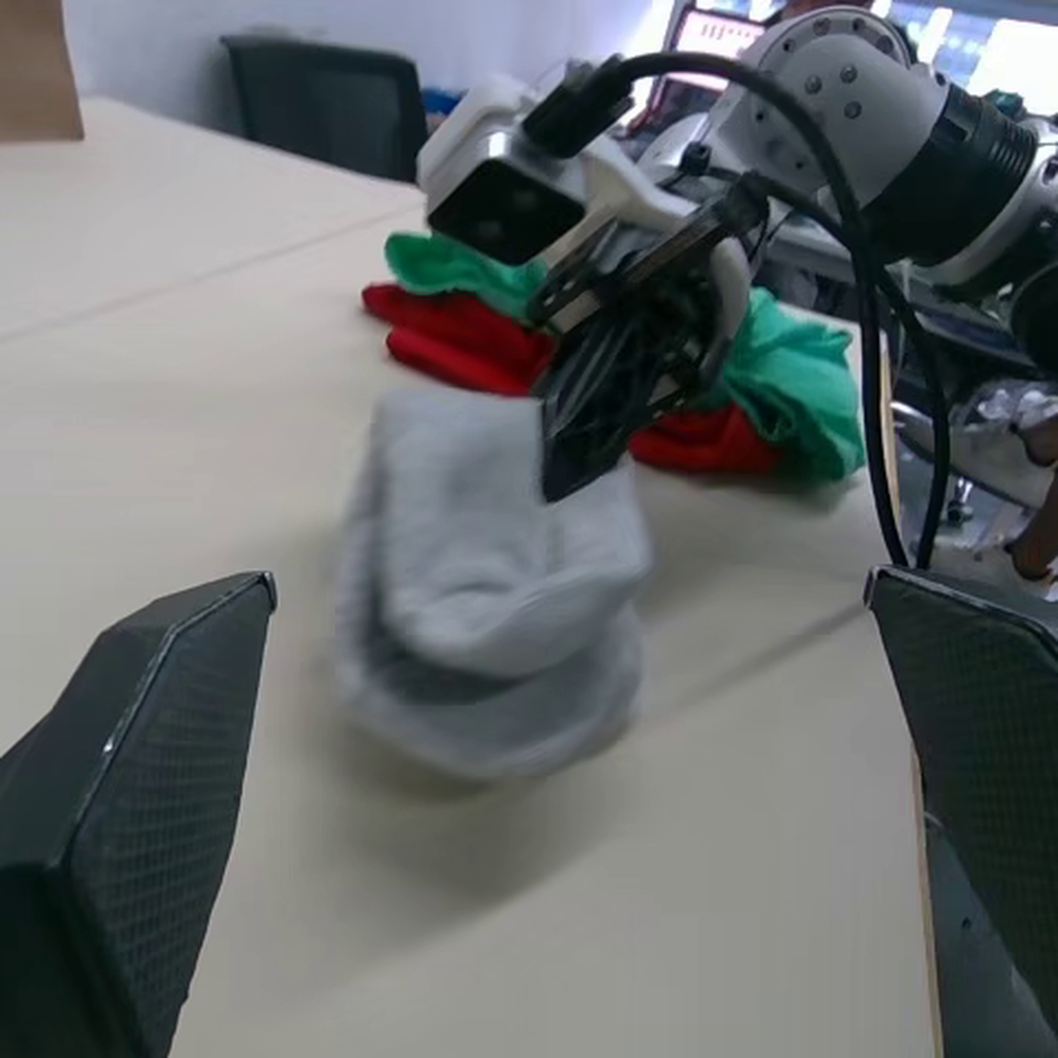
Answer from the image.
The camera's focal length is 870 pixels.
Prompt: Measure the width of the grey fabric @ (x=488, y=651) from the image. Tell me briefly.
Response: 70 mm, roughly.

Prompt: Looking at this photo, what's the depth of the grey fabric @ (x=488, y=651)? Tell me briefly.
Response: Close to 189 mm.

